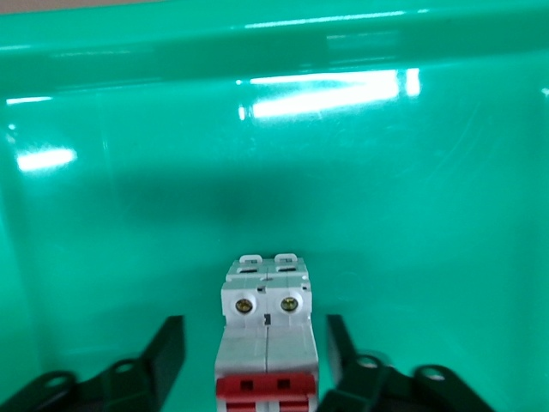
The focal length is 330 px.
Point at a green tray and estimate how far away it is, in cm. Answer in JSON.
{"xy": [360, 172], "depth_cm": 16.1}
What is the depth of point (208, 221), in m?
0.165
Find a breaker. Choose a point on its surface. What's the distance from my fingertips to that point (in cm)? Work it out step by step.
Where the fingertips would meet: pixel (254, 328), depth ≈ 16.4 cm
Breaker: pixel (266, 343), depth ≈ 11.9 cm
Forward = object depth - fingertip depth = 11.9 - 16.4 = -4.5 cm
Right of the fingertips ≈ 0.7 cm
Down from the fingertips ≈ -1.1 cm
Distance = sqrt(forward^2 + right^2 + down^2) = sqrt((-4.5)^2 + 0.7^2 + (-1.1)^2) = 4.7 cm
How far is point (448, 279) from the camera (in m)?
0.171
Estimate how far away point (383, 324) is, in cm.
17.5
